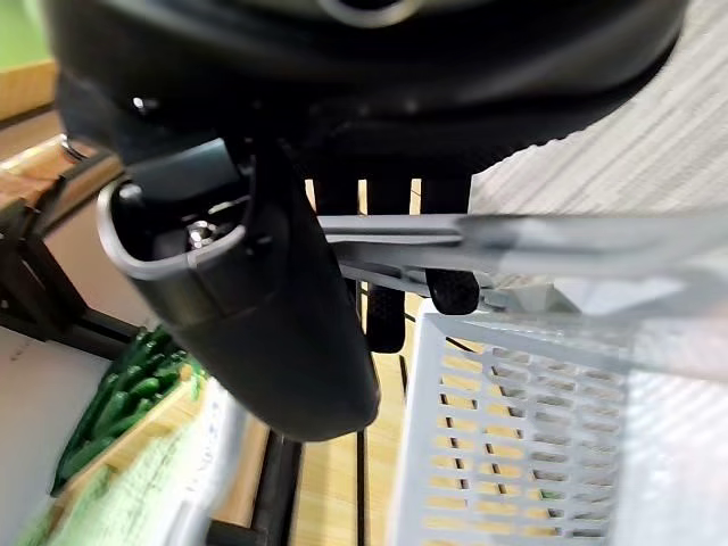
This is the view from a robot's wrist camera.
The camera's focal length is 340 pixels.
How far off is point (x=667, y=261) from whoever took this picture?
Depth: 0.079 m.

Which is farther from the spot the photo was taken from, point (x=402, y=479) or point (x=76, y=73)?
Looks like point (x=402, y=479).

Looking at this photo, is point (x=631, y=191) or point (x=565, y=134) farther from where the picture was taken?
My answer is point (x=631, y=191).

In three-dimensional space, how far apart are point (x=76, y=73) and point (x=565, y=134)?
Best guess: 0.085 m.

